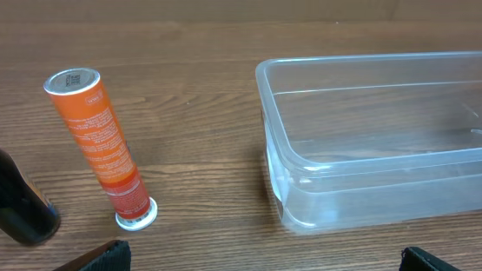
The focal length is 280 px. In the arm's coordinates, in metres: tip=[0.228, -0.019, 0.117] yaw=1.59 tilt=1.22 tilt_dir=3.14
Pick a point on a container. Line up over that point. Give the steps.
Container: at (395, 147)
Where the gripper would land: below the picture
Error right in the picture ≈ 0.160 m
Error up in the picture ≈ 0.192 m
Picture right, in the arm's axes = (cos(yaw), sin(yaw)) = (cos(1.59), sin(1.59)) = (-0.019, 1.000)
Picture up, in the arm's axes = (-sin(yaw), cos(yaw)) = (-1.000, -0.019)
Move = error right × picture right + error up × picture up = 0.160 × (-0.019, 1.000) + 0.192 × (-1.000, -0.019) = (-0.195, 0.156) m
Goal = tip + move = (0.228, -0.019) + (-0.195, 0.156) = (0.033, 0.137) m
Distance to move = √((-0.195)² + 0.156²) = 0.250 m
Lined up to begin with (within 0.02 m)? 0.250 ≥ 0.02, so no
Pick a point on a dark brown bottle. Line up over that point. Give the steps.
Dark brown bottle: at (21, 211)
Where the gripper would land: below the picture
Error right in the picture ≈ -0.170 m
Error up in the picture ≈ 0.069 m
Picture right, in the arm's axes = (cos(yaw), sin(yaw)) = (cos(1.59), sin(1.59)) = (-0.019, 1.000)
Picture up, in the arm's axes = (-sin(yaw), cos(yaw)) = (-1.000, -0.019)
Move = error right × picture right + error up × picture up = -0.170 × (-0.019, 1.000) + 0.069 × (-1.000, -0.019) = (-0.066, -0.171) m
Goal = tip + move = (0.228, -0.019) + (-0.066, -0.171) = (0.162, -0.190) m
Distance to move = √((-0.066)² + (-0.171)²) = 0.183 m
Lined up to begin with (within 0.02 m)? 0.183 ≥ 0.02, so no
